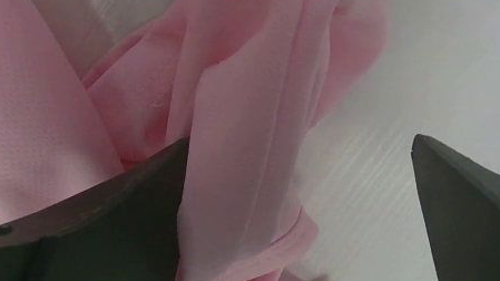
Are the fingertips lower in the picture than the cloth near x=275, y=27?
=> Yes.
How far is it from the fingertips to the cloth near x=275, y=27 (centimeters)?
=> It measures 5.4 centimeters.
